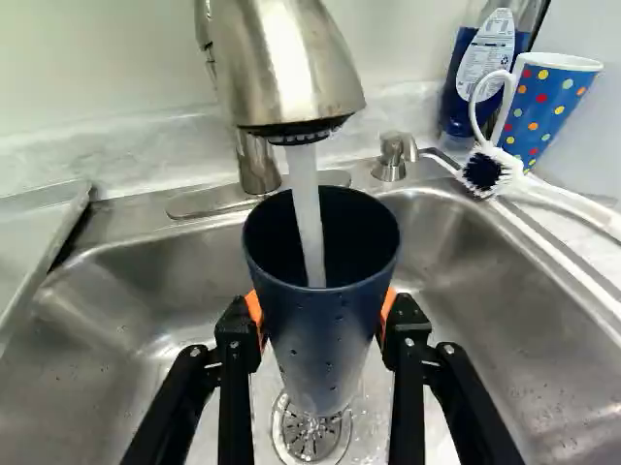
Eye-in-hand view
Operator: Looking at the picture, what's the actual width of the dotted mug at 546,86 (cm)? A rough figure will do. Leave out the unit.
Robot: 11
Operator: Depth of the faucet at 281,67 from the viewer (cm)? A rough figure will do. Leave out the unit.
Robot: 7
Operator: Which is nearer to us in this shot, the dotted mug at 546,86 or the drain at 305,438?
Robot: dotted mug
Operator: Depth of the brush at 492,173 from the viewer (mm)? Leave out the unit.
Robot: 281
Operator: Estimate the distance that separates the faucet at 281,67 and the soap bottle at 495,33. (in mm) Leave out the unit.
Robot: 380
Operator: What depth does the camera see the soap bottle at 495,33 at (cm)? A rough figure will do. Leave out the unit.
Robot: 28
